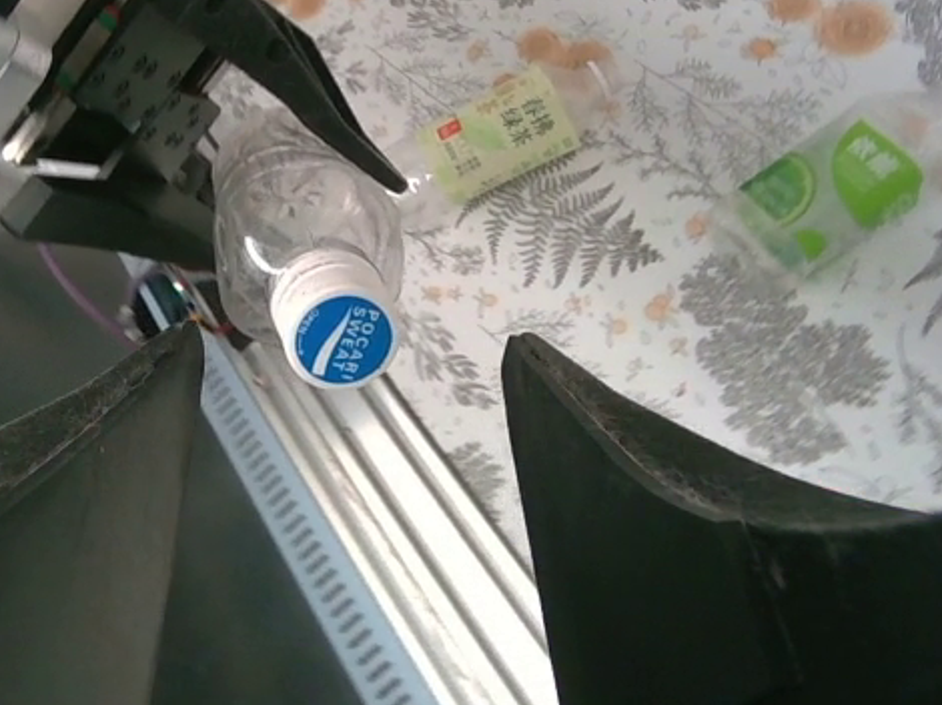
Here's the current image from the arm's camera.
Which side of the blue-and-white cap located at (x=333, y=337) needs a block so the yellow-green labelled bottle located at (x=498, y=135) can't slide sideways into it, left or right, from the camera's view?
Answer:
right
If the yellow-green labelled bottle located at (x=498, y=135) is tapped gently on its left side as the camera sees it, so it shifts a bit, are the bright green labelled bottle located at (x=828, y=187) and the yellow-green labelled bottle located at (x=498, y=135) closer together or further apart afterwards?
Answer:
closer together
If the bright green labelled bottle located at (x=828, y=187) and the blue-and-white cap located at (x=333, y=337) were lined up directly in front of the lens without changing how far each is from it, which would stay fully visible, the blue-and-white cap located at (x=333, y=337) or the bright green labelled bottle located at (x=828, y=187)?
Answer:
the blue-and-white cap
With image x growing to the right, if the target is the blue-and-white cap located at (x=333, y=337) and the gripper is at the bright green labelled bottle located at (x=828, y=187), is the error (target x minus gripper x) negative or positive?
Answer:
negative
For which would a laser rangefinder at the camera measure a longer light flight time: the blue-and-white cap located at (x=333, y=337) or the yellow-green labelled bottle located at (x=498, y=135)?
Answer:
the yellow-green labelled bottle
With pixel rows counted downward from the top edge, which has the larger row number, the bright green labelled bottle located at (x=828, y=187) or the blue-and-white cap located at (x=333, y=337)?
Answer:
the blue-and-white cap
